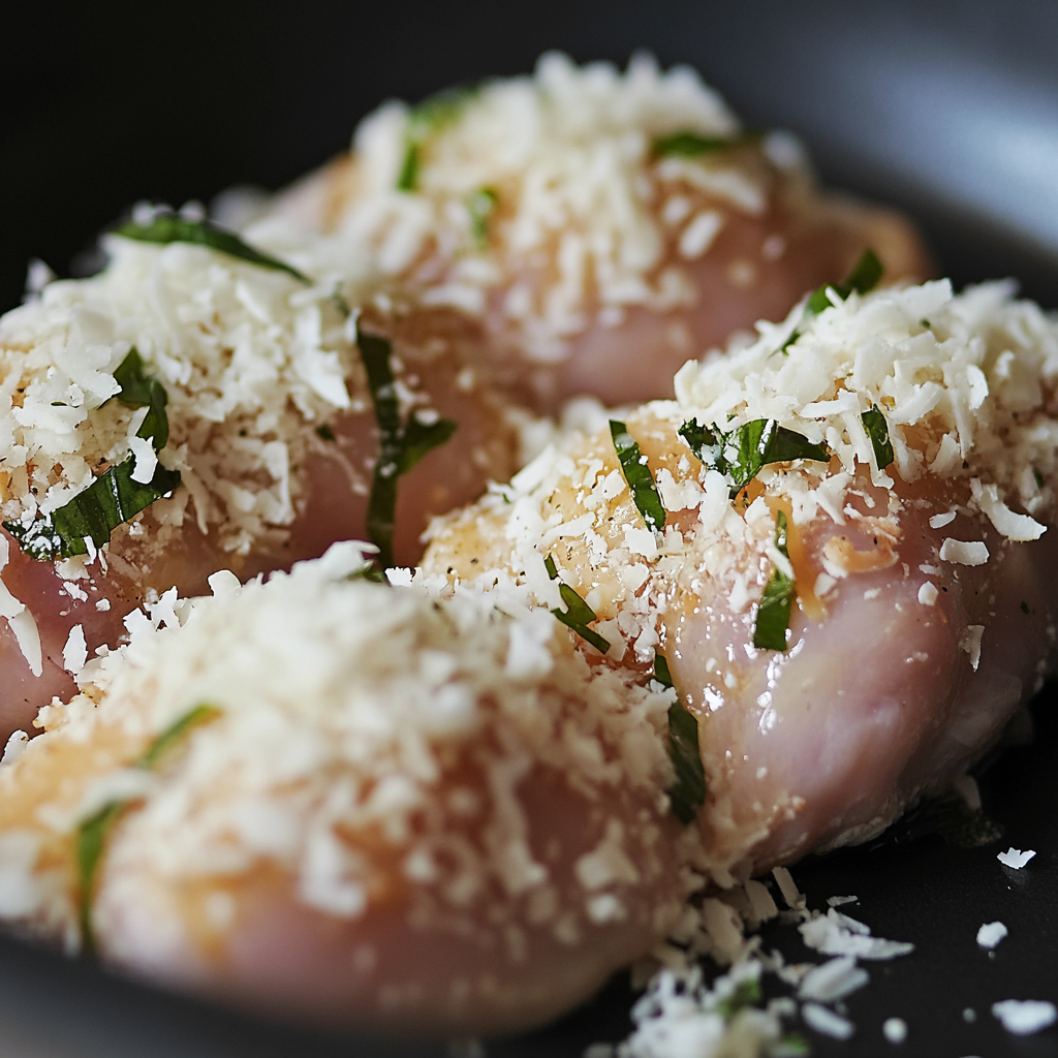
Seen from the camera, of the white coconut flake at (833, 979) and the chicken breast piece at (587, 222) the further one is the chicken breast piece.
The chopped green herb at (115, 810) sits 21 centimeters from the camera.
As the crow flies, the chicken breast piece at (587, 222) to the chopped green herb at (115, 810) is 15 centimeters.
